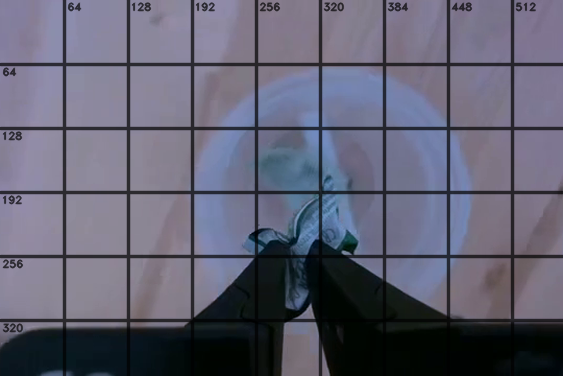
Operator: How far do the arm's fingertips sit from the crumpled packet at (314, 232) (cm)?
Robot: Approx. 1cm
